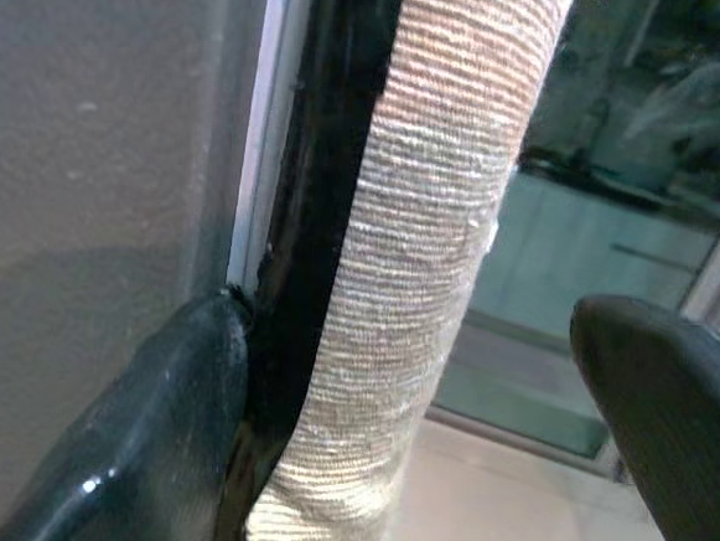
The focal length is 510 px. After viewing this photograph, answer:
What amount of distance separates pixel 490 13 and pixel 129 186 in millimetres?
67

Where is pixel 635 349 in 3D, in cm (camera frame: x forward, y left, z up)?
(8.0, -4.4, -1.3)

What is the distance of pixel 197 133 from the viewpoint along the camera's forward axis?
8.5 centimetres

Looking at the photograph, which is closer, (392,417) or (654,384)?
(654,384)

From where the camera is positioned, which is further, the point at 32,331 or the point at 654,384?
the point at 32,331

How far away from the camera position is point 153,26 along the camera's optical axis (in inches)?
3.12

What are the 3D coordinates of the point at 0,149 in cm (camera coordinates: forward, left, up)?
(9.3, 6.5, 2.2)

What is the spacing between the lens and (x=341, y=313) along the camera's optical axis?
0.272ft

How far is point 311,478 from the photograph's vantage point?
0.10 meters

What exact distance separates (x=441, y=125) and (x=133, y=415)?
57 millimetres

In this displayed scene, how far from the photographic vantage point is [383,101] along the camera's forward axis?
2.91 inches

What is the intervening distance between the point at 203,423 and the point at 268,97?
5.1 centimetres

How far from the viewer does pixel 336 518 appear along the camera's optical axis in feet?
0.35

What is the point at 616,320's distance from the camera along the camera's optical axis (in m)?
0.09

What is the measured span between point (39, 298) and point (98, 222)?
0.03 m

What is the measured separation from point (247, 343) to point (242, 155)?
3.2cm

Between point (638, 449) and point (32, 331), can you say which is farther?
point (32, 331)

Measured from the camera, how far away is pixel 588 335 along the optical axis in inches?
3.73

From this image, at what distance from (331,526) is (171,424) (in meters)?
0.06

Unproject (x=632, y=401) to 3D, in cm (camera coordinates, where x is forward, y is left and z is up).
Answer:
(8.1, -4.4, -2.1)

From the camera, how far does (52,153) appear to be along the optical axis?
0.09 meters
